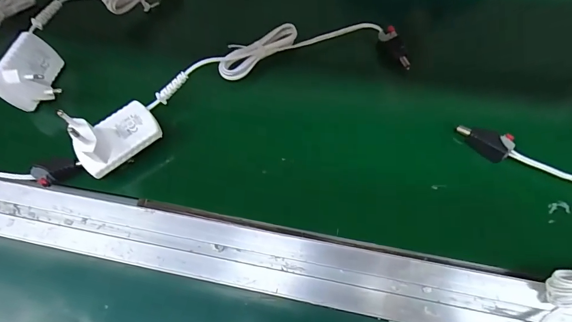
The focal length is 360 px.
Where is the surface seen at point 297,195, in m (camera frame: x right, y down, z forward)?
(0.013, 0.038, 0.399)

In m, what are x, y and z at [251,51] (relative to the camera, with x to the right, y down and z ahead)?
(-0.030, -0.094, 0.315)

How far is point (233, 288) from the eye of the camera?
237 mm

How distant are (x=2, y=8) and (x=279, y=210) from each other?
1.134ft

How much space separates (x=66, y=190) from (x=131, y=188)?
0.045 meters

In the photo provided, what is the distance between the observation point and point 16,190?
27.5 centimetres

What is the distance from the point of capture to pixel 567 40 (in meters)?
0.570

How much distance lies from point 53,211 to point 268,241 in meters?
0.162

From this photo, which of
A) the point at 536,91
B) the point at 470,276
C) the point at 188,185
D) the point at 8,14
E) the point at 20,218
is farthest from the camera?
the point at 536,91

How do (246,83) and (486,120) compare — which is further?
(486,120)

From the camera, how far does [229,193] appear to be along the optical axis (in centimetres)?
35.1

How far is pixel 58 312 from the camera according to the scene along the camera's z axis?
23.5 centimetres

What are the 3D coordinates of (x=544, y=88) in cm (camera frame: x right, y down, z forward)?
(44.7, -12.4, 63.0)

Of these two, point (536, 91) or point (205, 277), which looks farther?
point (536, 91)

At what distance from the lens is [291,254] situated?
0.247m

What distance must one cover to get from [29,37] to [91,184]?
5.74 inches

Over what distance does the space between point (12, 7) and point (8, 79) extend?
13.0 cm

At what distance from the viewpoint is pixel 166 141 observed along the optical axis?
30.3 cm

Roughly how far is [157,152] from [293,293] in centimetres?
15.6

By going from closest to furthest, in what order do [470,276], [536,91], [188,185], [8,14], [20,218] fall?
[470,276], [20,218], [188,185], [8,14], [536,91]

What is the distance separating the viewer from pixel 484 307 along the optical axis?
0.229 meters

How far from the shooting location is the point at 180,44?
41.0cm
